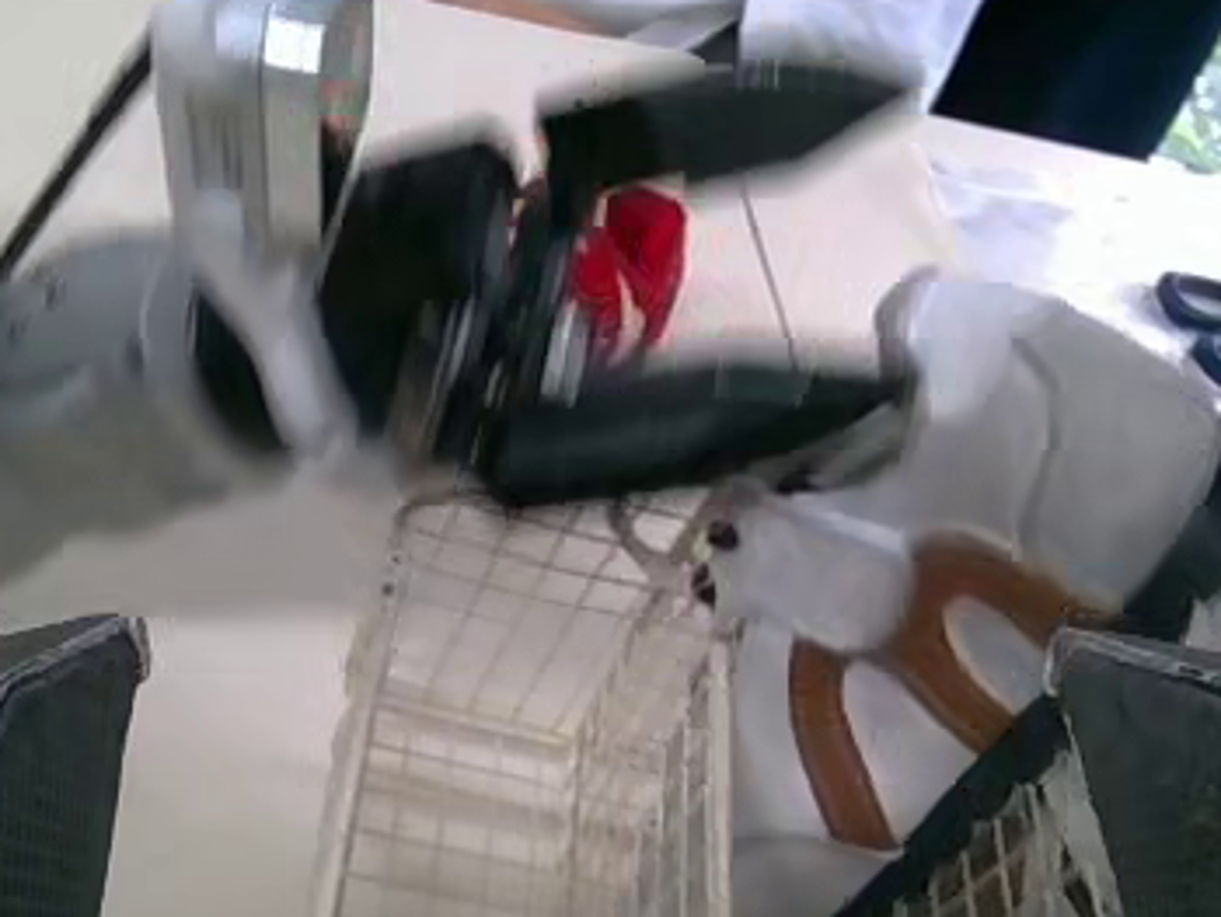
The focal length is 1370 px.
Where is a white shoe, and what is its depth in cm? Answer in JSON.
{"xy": [901, 597], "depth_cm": 23.7}
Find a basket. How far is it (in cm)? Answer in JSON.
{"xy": [528, 835], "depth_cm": 36.4}
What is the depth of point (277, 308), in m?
0.23
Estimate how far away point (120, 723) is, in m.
0.10
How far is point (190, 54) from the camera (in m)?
0.19
